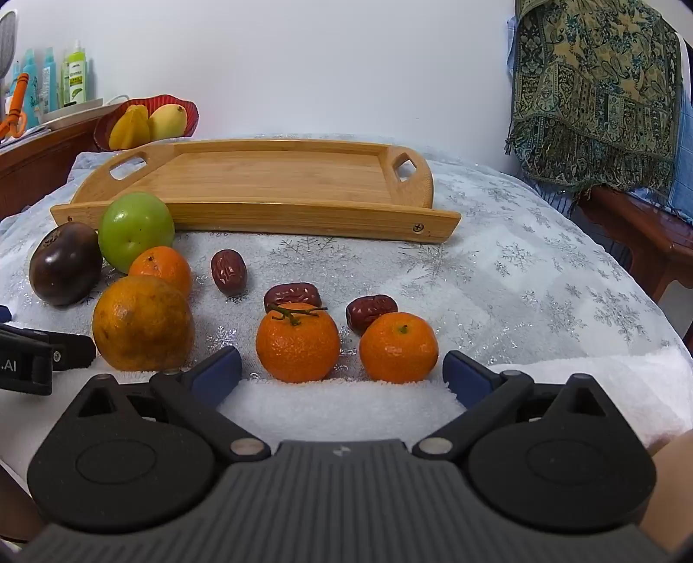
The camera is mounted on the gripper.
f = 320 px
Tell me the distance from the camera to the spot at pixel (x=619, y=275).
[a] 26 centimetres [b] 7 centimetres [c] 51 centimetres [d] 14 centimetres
a

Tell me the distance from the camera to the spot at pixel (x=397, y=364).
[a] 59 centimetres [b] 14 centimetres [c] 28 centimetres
b

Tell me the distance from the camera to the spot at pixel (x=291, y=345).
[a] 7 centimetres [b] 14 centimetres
b

